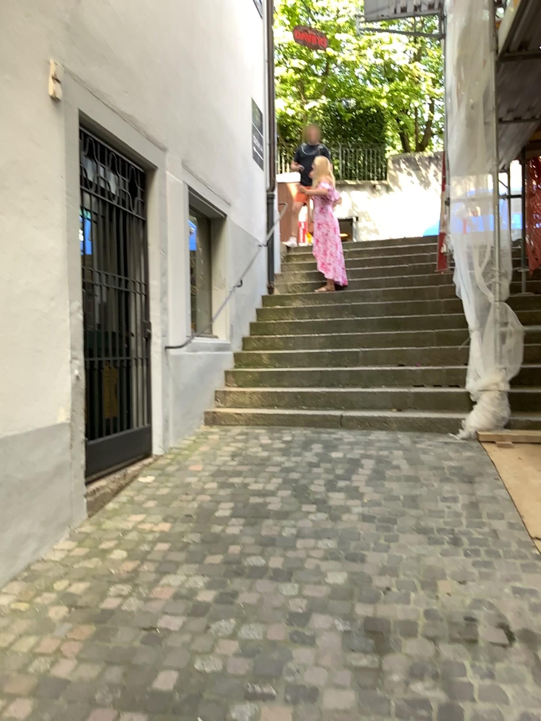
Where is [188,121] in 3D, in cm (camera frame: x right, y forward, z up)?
(-68, 497, 196)

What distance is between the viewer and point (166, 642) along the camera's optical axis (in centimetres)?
221

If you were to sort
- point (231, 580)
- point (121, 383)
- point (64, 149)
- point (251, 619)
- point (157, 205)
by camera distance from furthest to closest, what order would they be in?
1. point (157, 205)
2. point (121, 383)
3. point (64, 149)
4. point (231, 580)
5. point (251, 619)

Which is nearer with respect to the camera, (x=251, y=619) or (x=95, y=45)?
(x=251, y=619)

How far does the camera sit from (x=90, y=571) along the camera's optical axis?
9.17 feet

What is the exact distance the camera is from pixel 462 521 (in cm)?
305

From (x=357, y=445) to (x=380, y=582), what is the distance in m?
1.91

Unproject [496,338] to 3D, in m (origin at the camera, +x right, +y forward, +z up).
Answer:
(1.65, 4.43, 0.15)

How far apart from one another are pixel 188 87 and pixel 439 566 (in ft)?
13.6

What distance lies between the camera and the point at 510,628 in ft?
7.17

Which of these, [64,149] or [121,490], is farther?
[121,490]

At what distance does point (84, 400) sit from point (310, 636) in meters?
2.00

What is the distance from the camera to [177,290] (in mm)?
4809

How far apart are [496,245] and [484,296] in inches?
15.2

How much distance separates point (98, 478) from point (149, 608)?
1.38 metres

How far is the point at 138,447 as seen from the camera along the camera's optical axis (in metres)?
4.21

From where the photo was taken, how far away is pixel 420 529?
2990mm

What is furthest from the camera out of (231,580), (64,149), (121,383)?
(121,383)

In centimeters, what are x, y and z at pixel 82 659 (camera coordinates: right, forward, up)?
(-68, 215, -107)

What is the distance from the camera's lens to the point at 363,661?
2.05 m

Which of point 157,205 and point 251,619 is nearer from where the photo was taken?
point 251,619

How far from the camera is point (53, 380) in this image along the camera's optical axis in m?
3.05

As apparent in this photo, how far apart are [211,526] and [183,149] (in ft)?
10.2
